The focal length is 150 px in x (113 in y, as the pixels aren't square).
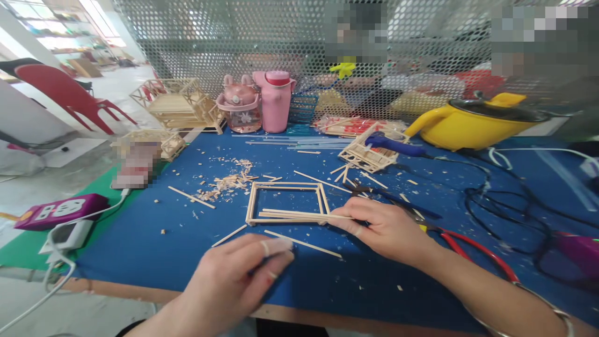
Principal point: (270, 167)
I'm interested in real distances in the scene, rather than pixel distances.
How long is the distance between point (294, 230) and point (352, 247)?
0.305 ft

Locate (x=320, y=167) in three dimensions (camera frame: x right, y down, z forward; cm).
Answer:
(12.5, 0.0, 36.4)

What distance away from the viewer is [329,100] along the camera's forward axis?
1.740ft

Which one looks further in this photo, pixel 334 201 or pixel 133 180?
pixel 133 180

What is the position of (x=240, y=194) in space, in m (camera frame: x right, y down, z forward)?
(-0.060, 0.074, 0.304)

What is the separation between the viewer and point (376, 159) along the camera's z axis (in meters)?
0.334

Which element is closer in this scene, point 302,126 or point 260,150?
point 260,150

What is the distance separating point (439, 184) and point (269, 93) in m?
0.484

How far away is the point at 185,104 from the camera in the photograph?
0.435 meters

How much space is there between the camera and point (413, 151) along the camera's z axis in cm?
29.5

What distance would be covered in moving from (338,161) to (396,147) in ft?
0.390

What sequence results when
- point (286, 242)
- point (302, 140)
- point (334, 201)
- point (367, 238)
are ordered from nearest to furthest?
point (286, 242) → point (367, 238) → point (334, 201) → point (302, 140)

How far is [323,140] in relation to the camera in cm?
45.1

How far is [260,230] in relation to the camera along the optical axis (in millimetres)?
247

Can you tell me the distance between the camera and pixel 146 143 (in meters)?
0.452

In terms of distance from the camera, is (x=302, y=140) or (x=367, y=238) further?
(x=302, y=140)

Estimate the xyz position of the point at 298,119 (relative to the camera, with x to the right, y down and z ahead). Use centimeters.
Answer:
(10.0, -22.0, 51.1)

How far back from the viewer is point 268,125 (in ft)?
1.501

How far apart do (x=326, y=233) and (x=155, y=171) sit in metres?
0.417

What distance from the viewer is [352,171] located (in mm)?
352

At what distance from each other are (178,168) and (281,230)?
304 mm

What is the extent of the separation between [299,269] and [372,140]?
0.354 m

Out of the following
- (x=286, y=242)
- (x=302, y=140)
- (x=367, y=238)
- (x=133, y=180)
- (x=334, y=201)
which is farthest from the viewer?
(x=302, y=140)
